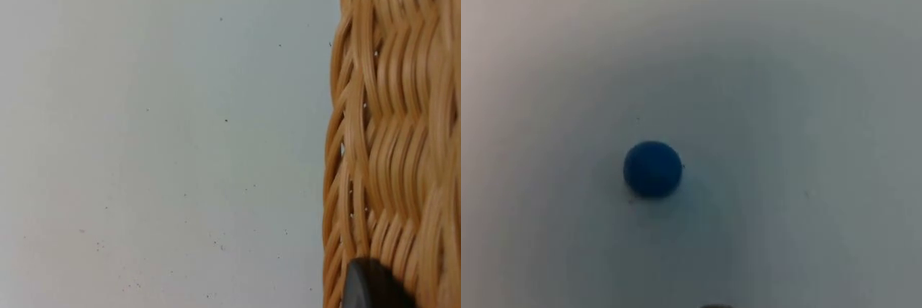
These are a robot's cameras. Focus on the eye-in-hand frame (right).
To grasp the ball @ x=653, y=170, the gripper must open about 4.3 centimetres.
